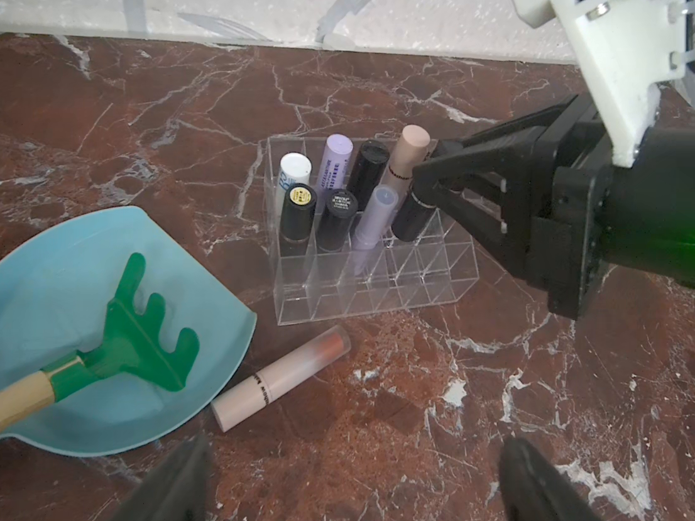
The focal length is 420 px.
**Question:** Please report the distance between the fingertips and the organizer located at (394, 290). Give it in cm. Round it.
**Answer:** 22 cm.

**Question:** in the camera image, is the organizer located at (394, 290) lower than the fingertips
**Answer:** No.

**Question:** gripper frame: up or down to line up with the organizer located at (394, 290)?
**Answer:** Down.

